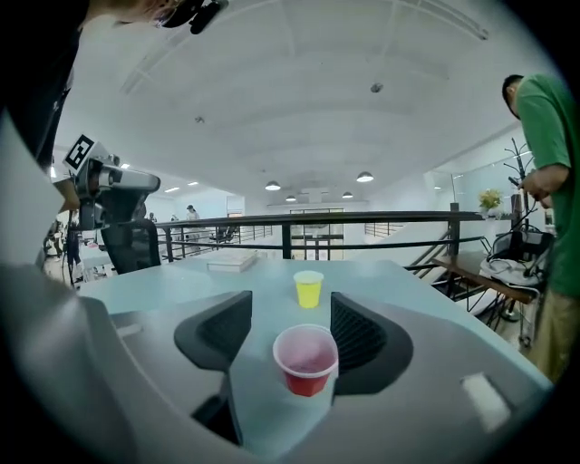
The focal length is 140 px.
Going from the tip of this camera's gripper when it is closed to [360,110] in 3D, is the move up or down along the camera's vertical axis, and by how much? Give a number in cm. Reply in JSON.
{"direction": "up", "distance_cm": 281.3}

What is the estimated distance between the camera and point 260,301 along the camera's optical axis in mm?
348

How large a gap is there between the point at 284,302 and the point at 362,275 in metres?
0.352

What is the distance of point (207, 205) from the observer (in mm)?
5685

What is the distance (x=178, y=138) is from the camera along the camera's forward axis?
247.7 cm

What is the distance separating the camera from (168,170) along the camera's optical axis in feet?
8.469

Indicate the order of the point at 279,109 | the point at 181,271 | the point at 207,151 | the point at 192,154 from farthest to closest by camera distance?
the point at 207,151, the point at 192,154, the point at 279,109, the point at 181,271

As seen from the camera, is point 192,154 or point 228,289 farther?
point 192,154

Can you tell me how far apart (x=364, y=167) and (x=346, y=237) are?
3763mm

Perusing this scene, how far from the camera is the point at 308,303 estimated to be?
0.309 metres

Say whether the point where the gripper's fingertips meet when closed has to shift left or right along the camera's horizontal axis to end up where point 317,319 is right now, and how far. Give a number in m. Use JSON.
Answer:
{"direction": "right", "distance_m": 0.067}

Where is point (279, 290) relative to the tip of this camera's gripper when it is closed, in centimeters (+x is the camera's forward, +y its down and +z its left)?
(30.7, 15.4, 3.0)

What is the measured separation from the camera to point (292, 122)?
10.193 feet

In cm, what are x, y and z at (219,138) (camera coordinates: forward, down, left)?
(338.2, -259.8, 211.0)

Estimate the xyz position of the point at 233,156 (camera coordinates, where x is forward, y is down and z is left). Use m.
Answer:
(4.432, -2.517, 2.086)

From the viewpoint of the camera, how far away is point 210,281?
46.0cm

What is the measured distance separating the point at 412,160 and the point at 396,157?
0.853m

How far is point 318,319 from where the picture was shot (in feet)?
0.883

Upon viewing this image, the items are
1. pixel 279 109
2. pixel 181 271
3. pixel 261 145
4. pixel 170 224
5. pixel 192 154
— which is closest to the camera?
pixel 181 271

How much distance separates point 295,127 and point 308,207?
447.5cm

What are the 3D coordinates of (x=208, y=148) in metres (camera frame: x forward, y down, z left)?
(3.441, -2.343, 2.475)

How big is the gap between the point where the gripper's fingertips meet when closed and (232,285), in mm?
423

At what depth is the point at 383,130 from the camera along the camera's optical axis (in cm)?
300.7

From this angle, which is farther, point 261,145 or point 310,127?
point 261,145

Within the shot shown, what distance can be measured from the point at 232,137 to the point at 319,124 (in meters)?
2.504

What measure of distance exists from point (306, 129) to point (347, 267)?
158.48 inches
